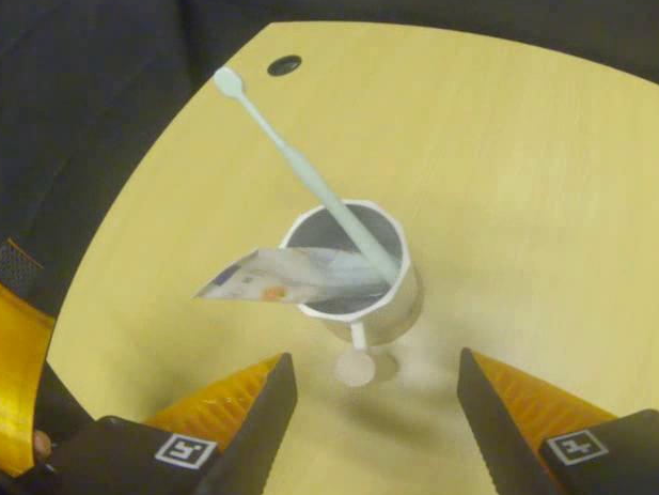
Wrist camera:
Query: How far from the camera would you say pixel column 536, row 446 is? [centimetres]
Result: 6.8
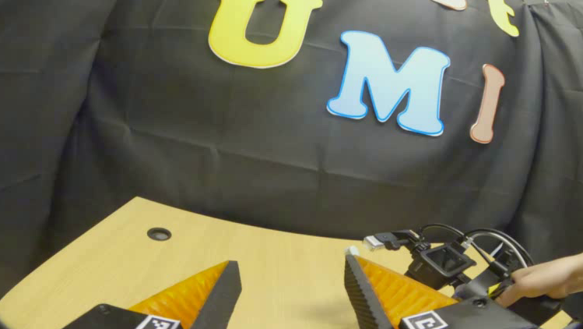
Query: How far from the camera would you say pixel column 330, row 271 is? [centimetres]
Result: 57.0
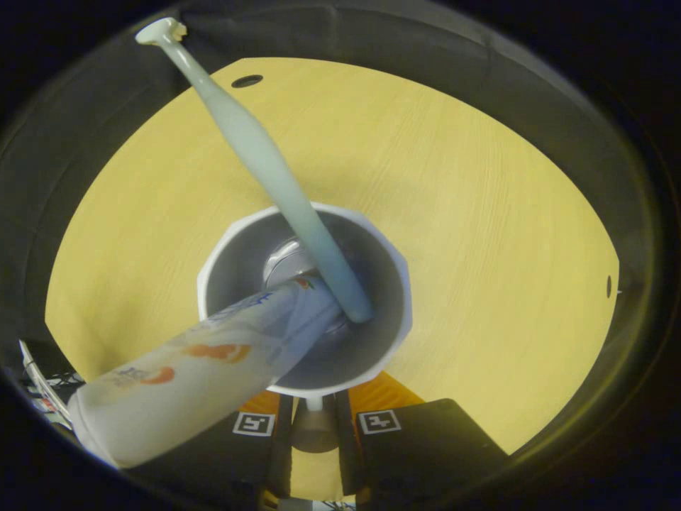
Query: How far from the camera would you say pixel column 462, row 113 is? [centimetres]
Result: 22.6
